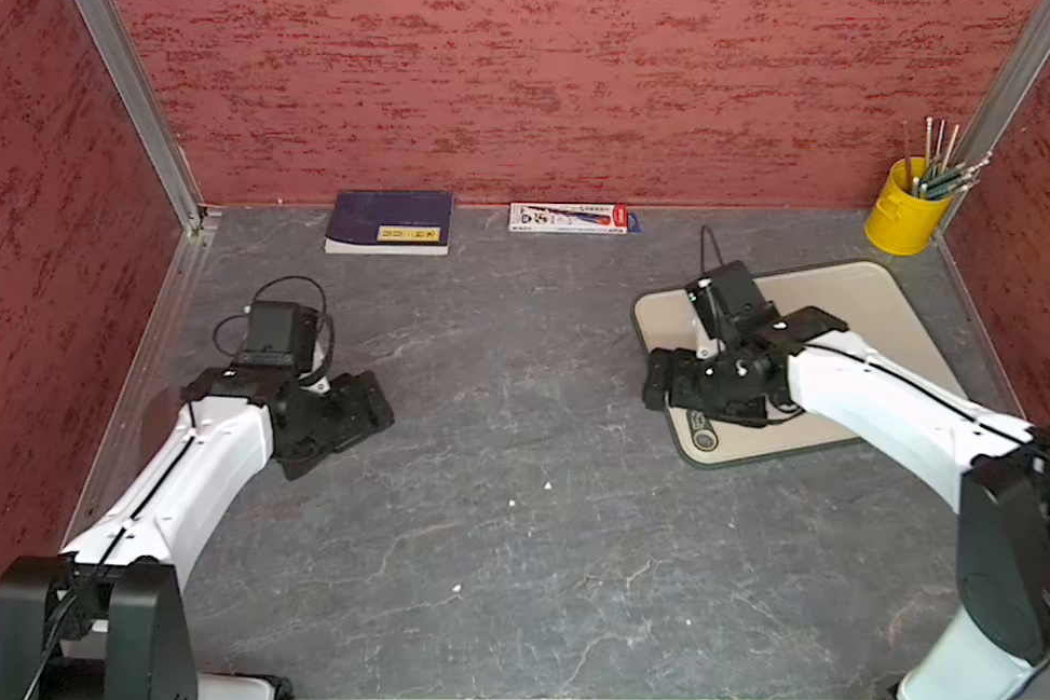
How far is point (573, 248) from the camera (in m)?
1.19
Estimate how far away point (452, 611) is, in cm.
85.0
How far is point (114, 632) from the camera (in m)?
0.42
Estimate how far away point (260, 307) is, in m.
0.71
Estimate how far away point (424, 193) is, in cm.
124.7
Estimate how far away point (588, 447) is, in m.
0.97
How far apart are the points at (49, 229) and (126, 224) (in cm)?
16.4
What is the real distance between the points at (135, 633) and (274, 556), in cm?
48.6
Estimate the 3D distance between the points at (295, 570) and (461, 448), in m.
0.23
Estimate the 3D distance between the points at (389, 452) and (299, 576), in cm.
17.5
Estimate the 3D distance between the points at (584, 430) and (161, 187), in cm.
74.4
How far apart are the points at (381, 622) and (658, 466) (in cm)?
36.7
